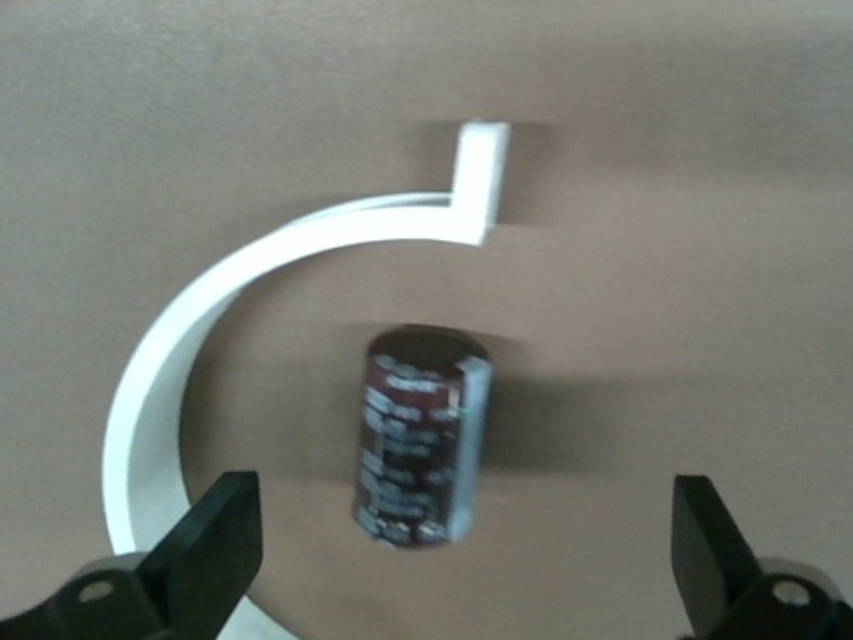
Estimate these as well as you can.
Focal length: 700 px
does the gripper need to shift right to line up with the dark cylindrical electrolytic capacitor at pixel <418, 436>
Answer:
No.
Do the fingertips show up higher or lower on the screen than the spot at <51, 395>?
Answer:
Lower.
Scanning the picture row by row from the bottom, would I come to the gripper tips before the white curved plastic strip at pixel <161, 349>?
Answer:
Yes.
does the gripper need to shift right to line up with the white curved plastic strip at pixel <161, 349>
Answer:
No.
